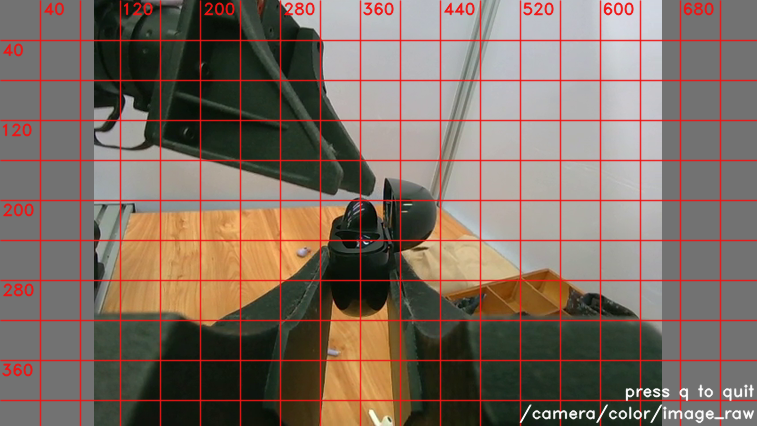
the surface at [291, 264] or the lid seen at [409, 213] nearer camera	lid seen at [409, 213]
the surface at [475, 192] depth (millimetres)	863
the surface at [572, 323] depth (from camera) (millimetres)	34
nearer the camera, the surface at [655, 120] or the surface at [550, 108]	surface at [655, 120]
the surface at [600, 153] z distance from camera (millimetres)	593
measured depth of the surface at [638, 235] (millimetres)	544
